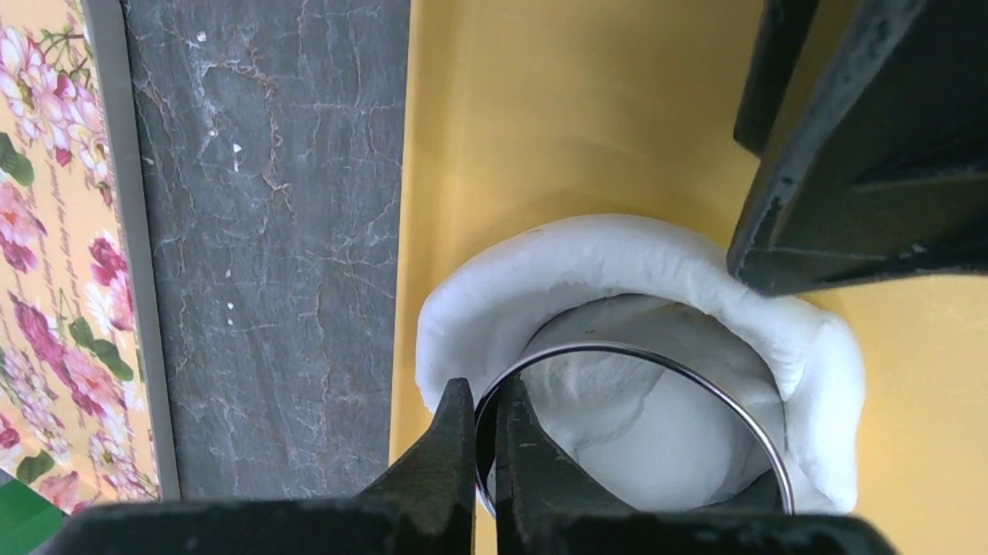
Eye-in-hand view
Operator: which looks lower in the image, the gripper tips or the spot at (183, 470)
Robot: The spot at (183, 470).
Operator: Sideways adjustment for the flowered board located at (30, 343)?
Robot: Left 0.226m.
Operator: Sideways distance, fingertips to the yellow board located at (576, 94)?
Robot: Right 0.020m.
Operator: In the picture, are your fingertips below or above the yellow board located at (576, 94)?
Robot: Below.
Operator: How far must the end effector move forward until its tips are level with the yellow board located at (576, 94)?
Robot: 0.039m.
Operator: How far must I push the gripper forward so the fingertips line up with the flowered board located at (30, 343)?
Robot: 0.090m.
